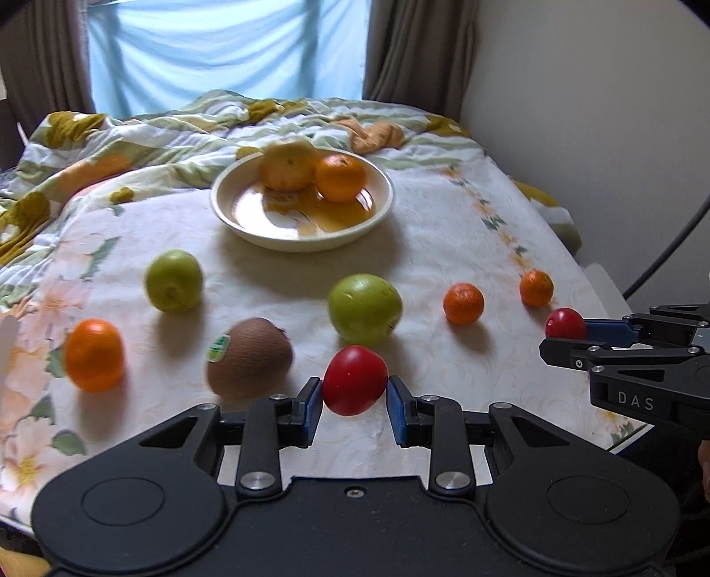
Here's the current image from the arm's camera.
Pixel 499,45 is how far from the camera?
A. 146.0 centimetres
B. 250.6 centimetres
C. 430.1 centimetres
D. 85.0 centimetres
Answer:
D. 85.0 centimetres
checking depth order, the orange near 341,176 or the red tomato near 354,379 nearer the camera?
A. the orange
B. the red tomato
Answer:
B. the red tomato
what's the real distance the pale yellow fruit near 286,162 to the red tomato near 354,379
A. 49.0 centimetres
B. 27.5 centimetres
Answer:
B. 27.5 centimetres
the depth at the pale yellow fruit near 286,162?
A. 19.6 centimetres
B. 32.6 centimetres
Answer:
B. 32.6 centimetres
What's the camera depth reading for pixel 372,84?
A. 233.4 centimetres
B. 445.7 centimetres
C. 122.2 centimetres
D. 851.3 centimetres
Answer:
C. 122.2 centimetres
